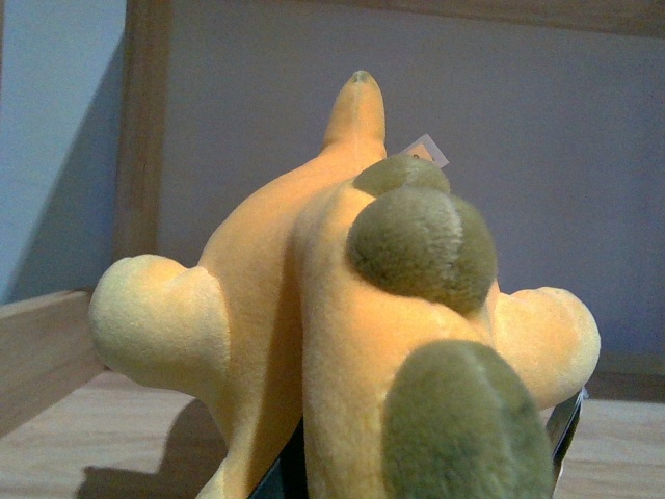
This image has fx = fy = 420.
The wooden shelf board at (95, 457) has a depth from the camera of 23.5 centimetres.
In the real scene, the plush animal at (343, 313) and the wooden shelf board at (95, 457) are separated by 24.5 centimetres, point to point.
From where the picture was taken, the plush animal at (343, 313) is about 6.3 centimetres away.
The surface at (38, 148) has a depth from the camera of 40.0 centimetres.
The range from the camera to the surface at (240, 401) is 11.6 centimetres.
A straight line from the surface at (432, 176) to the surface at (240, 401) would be 8.1 centimetres long.
